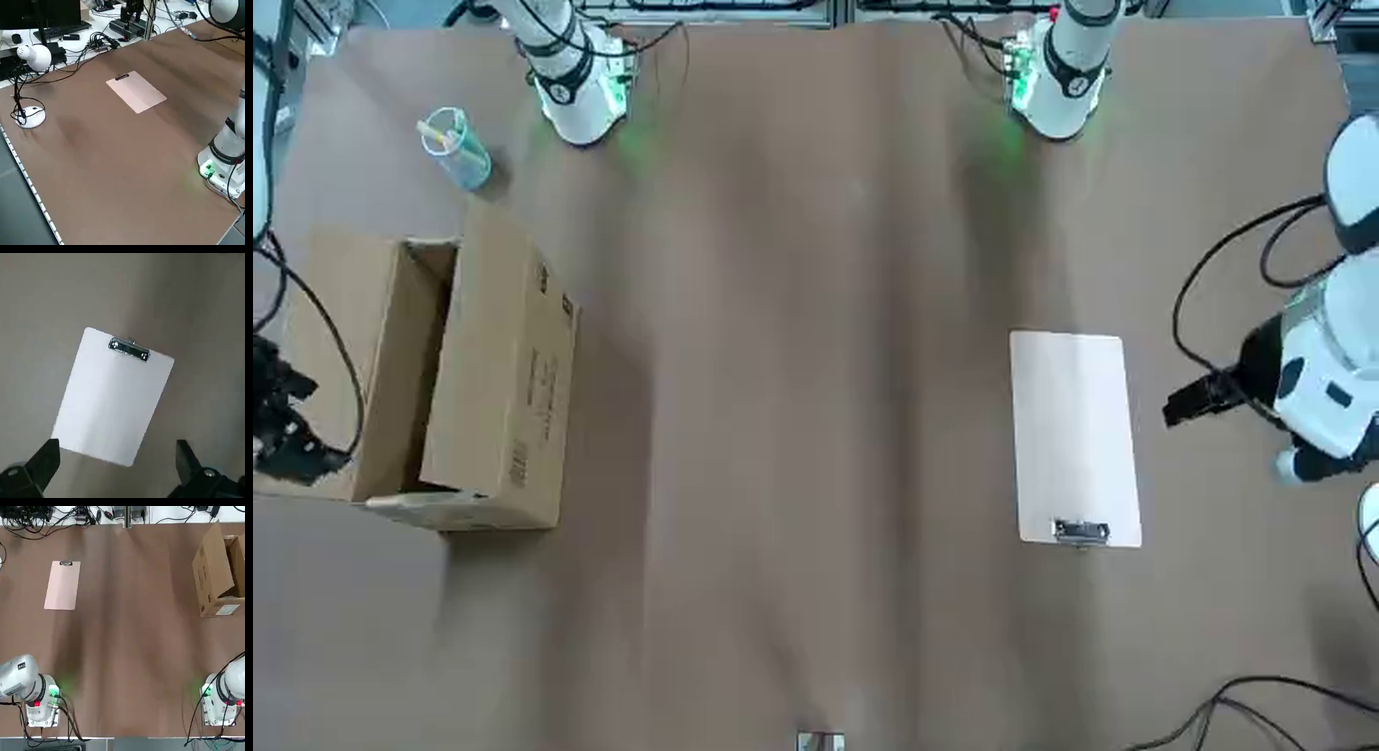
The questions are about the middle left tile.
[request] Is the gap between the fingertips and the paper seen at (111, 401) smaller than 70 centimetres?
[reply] yes
